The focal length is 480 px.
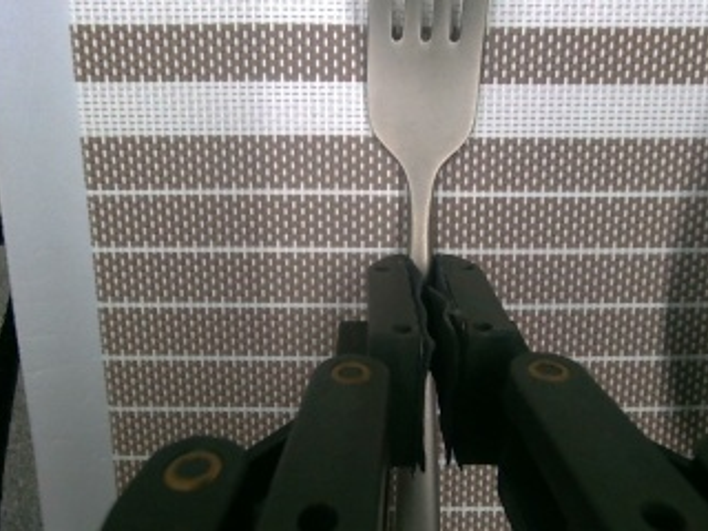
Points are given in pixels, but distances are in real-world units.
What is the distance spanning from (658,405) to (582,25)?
0.090m

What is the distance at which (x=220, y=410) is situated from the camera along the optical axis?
0.117 meters

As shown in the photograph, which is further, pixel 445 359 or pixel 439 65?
pixel 439 65

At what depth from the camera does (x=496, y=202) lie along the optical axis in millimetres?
106

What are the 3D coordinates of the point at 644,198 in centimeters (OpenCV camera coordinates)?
(6.5, -1.5, 10.4)

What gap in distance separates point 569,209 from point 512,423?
60 millimetres

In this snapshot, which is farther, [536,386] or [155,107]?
[155,107]

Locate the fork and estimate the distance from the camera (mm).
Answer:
[421, 100], 101 mm

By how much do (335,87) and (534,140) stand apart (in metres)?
0.045

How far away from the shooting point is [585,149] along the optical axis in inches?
4.05

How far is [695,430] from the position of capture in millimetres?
113

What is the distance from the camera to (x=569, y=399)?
0.059m

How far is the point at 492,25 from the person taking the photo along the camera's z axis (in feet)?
0.324

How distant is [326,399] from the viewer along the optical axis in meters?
0.062

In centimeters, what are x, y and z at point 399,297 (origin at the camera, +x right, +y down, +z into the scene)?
(0.8, 0.5, 8.0)

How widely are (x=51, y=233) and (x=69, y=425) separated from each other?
0.155 ft

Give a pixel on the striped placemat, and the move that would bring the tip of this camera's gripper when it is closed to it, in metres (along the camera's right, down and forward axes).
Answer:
(618,222), offset (0.045, -0.016, -0.006)

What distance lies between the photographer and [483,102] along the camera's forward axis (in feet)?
0.335
